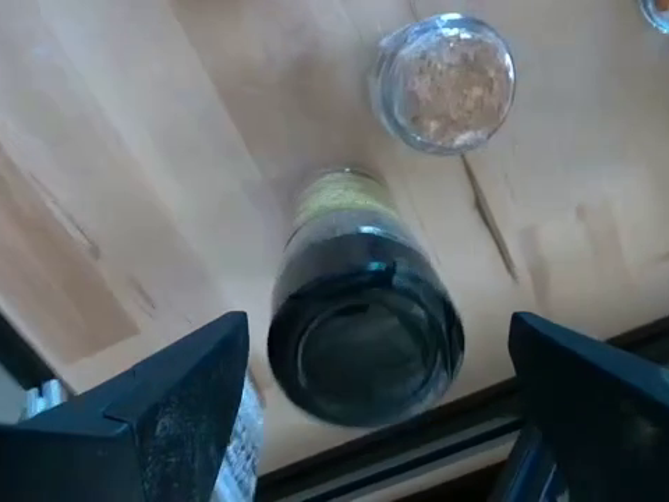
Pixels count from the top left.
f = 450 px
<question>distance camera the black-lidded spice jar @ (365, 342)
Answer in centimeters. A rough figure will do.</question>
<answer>Approximately 10 centimeters.</answer>
